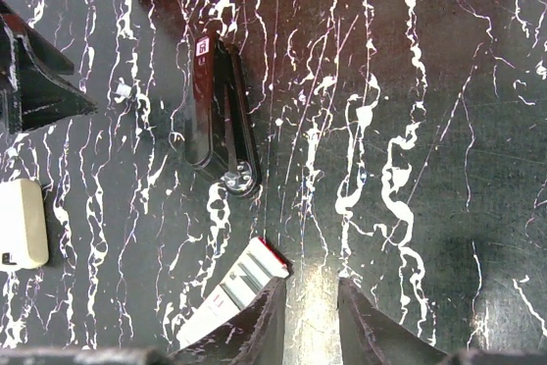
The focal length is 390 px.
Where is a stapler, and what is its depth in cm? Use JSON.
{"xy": [221, 152], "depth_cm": 30.4}
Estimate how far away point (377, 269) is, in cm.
31.0
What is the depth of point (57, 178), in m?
0.451
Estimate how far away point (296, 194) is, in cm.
34.0
